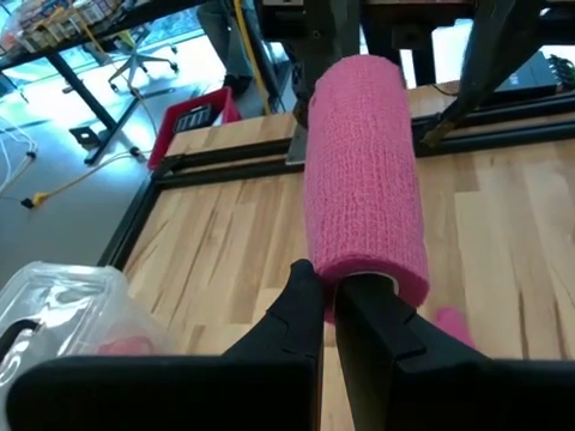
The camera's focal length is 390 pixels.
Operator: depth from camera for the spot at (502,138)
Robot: 21.6 inches
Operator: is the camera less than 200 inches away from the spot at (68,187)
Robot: yep
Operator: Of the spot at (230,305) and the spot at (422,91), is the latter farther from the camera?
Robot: yep
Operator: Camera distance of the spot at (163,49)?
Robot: 136.8 inches
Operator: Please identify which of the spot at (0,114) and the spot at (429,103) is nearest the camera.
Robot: the spot at (429,103)
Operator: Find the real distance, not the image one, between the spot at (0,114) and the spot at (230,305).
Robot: 191.3 inches
